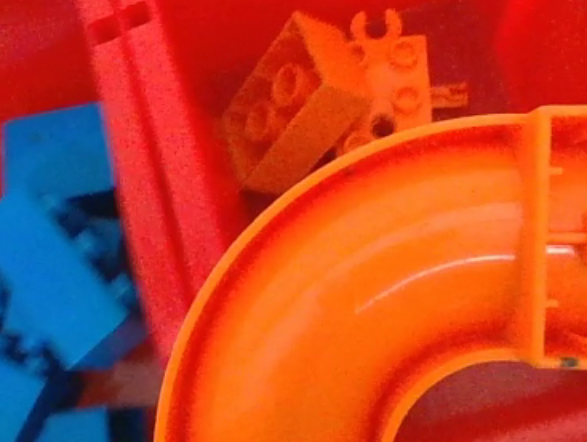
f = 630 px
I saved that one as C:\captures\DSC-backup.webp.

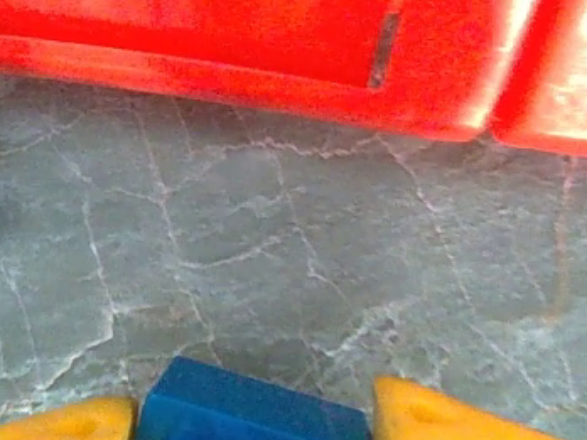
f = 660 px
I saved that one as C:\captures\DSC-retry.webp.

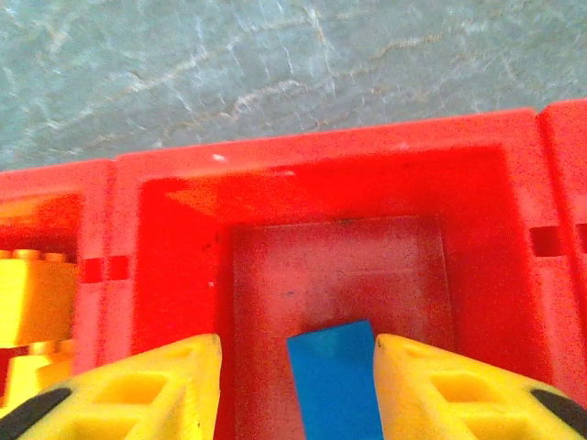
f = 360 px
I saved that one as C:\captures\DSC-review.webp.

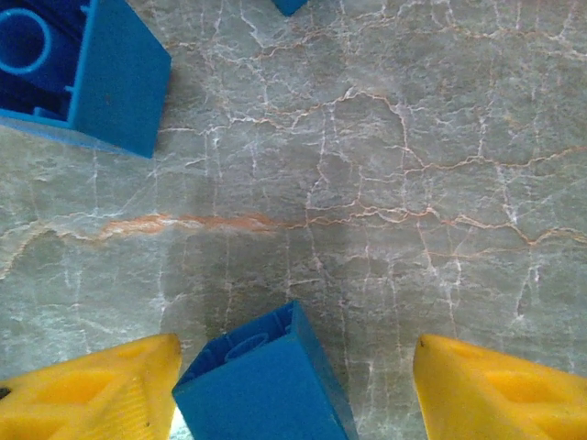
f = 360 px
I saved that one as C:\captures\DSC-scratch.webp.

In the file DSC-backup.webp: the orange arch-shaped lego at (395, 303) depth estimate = 8.4cm
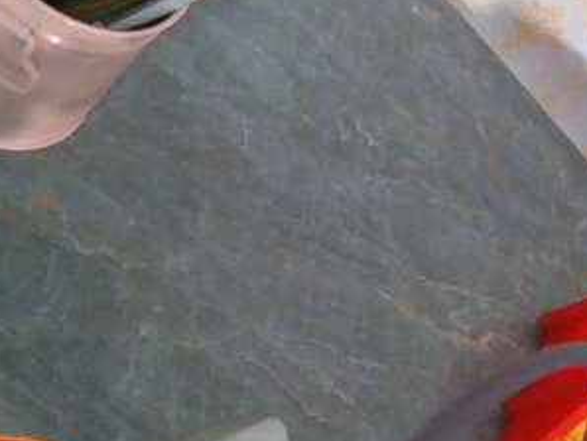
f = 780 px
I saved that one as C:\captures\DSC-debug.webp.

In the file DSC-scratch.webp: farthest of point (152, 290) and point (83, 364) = point (152, 290)
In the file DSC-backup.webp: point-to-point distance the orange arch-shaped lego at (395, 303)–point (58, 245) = 10.5cm
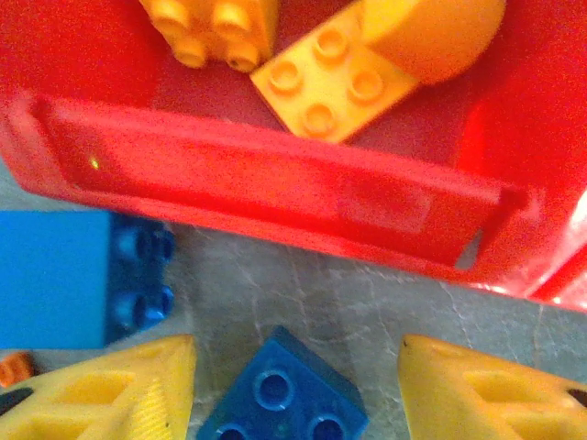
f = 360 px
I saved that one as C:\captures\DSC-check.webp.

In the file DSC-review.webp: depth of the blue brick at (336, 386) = 12.5cm
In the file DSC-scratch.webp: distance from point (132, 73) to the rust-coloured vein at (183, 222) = 4.5cm
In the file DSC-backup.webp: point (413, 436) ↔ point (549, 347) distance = 10.4cm
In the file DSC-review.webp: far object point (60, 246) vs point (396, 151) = point (60, 246)
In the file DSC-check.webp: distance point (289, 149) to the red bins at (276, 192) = 1.1cm
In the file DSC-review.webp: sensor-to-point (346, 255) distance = 16.6cm
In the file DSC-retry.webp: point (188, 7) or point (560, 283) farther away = point (560, 283)
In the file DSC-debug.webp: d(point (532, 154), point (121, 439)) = 45.7cm
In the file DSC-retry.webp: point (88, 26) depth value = 8.7cm
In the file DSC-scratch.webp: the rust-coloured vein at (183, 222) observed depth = 11.2cm
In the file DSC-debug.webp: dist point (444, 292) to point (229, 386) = 19.1cm
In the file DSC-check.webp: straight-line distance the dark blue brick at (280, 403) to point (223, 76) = 9.7cm
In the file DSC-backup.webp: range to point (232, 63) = 23.3cm
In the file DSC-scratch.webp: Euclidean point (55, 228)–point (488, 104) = 14.1cm
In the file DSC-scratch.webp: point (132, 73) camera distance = 8.7cm
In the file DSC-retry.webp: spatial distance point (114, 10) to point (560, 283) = 8.7cm
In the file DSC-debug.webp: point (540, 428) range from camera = 48.6cm
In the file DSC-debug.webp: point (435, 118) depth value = 61.5cm
